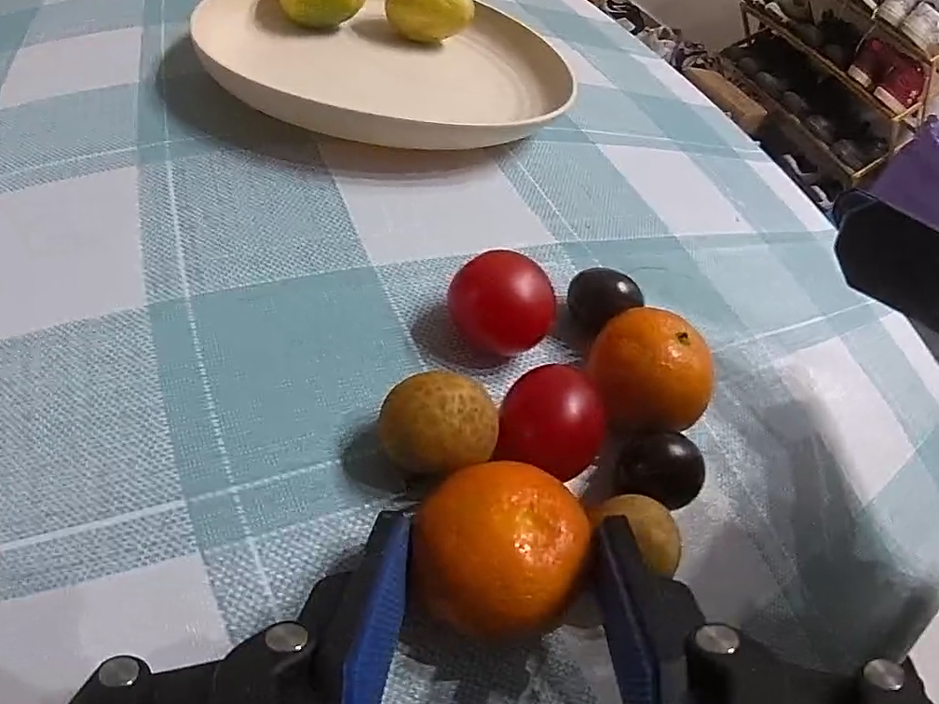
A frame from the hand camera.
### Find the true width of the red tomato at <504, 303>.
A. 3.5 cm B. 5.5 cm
A

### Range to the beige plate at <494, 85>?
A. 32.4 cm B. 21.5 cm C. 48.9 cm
A

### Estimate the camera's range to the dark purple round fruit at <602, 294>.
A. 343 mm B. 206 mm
B

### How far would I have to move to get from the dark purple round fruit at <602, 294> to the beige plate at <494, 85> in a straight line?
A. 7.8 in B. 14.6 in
A

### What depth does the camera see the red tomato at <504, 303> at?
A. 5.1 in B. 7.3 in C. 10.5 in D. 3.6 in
B

